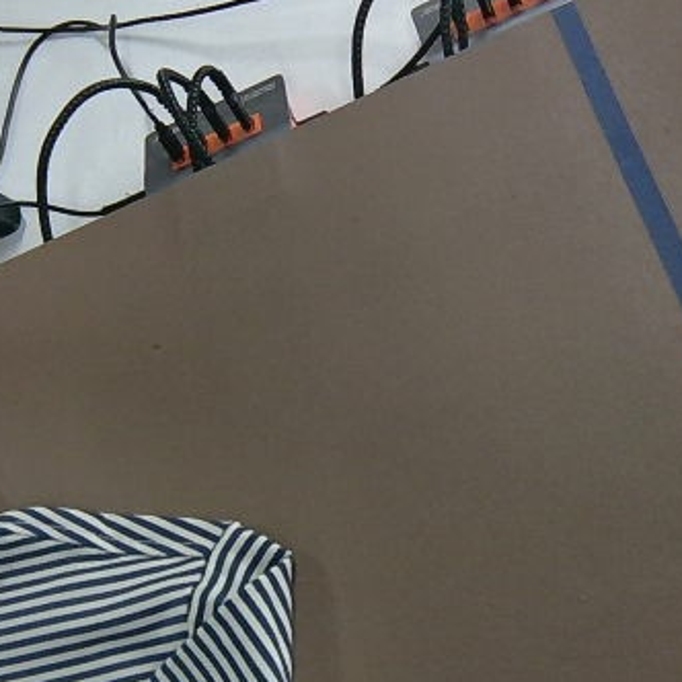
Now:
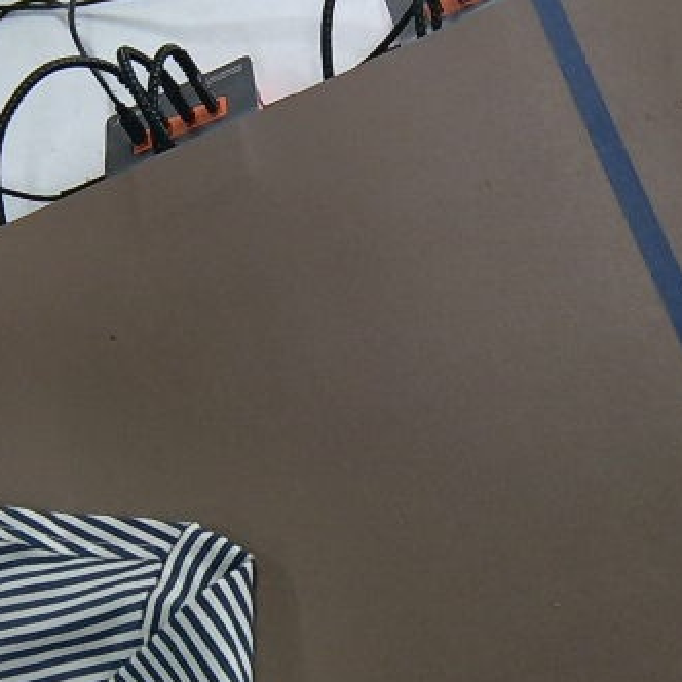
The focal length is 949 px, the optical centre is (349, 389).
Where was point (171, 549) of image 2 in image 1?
[214, 547]
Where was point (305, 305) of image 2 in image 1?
[338, 313]
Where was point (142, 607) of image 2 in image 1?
[187, 601]
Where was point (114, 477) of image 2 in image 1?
[158, 479]
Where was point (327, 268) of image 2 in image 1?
[360, 278]
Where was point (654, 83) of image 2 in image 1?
[673, 98]
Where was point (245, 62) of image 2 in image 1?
[278, 80]
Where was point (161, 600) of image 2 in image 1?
[205, 595]
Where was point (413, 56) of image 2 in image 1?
[441, 73]
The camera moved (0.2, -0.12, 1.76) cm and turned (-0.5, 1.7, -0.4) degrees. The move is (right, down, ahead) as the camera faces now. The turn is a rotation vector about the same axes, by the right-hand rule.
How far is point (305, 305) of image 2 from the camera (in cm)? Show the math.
Match in image 1: (338, 313)
Lens distortion: small
With the camera's turn undone = (338, 313) rotated by (0.5, -1.7, 0.4) degrees = (310, 304)
Shift in x = 310 - 305 = 5 px, too small to triangulate
Estimated depth ≈ 38.1 cm
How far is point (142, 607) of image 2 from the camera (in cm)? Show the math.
Match in image 1: (187, 601)
Lens distortion: small
With the camera's turn undone = (187, 601) rotated by (0.5, -1.7, 0.4) degrees = (157, 592)
Shift in x = 157 - 142 = 15 px
Pixels from centre = 157 - 349 = -192 px
Depth = (focal length · move right - pixels from centre · move ahead) / shift = (949 · 0.2 - (-192) · 1.76) / 15 = (189.8 - (-337.92)) / 15 = 527.72 / 15 = 35.2 cm
